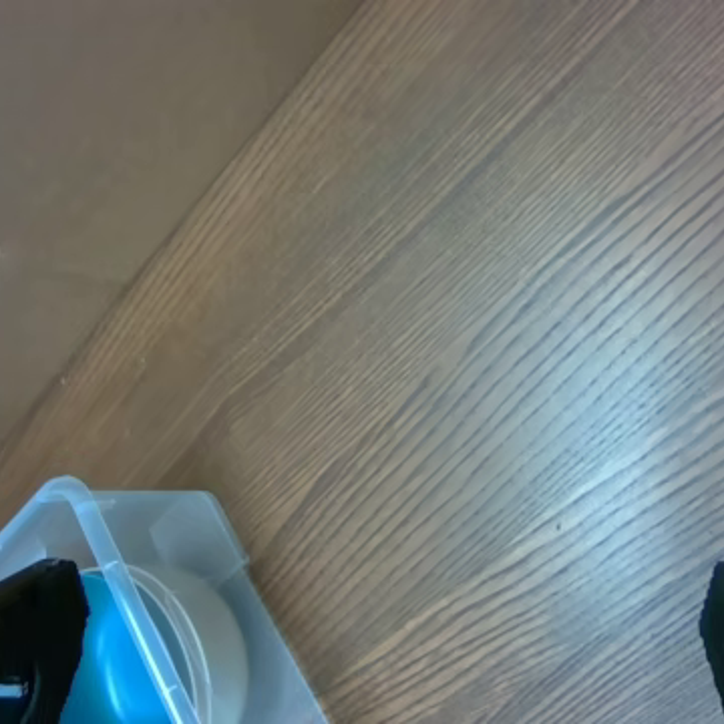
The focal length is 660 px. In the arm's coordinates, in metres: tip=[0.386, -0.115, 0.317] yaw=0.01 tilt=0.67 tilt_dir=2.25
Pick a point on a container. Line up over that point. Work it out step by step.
Container: at (151, 541)
Going straight down, the gripper lands at: (626, 459)
Gap right in the image ≈ -0.333 m
Gap up in the image ≈ -0.072 m
Image right, in the arm's axes = (cos(yaw), sin(yaw)) = (cos(0.01), sin(0.01)) = (1.000, 0.010)
Image up, in the arm's axes = (-sin(yaw), cos(yaw)) = (-0.010, 1.000)
Move = gap right × image right + gap up × image up = -0.333 × (1.000, 0.010) + (-0.072) × (-0.010, 1.000) = (-0.332, -0.075) m
New position = tip + move = (0.386, -0.115) + (-0.332, -0.075) = (0.054, -0.190) m
Distance to move = √((-0.332)² + (-0.075)²) = 0.340 m
Lined up to begin with (within 0.02 m)? 0.340 ≥ 0.02, so no
